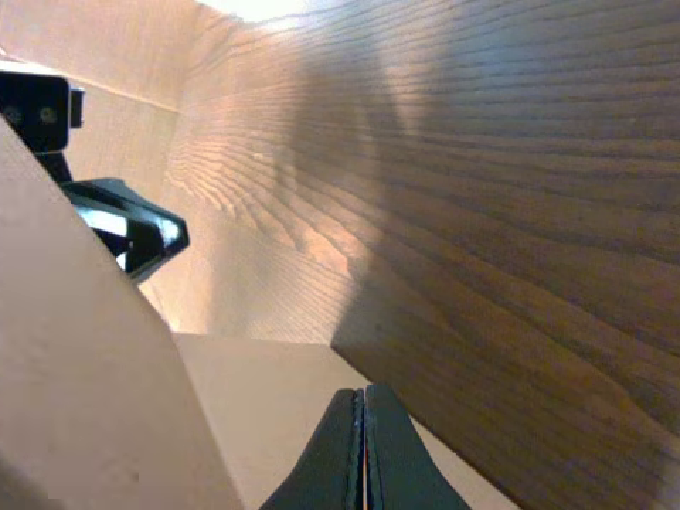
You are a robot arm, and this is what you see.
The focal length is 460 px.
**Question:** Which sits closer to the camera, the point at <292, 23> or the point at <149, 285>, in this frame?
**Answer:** the point at <292, 23>

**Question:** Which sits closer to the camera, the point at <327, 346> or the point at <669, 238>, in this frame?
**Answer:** the point at <669, 238>

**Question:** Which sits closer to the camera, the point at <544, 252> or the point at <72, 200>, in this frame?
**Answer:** the point at <544, 252>

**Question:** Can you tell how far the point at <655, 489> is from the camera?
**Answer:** 0.127 m

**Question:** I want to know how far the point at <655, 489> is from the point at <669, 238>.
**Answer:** 0.073 m

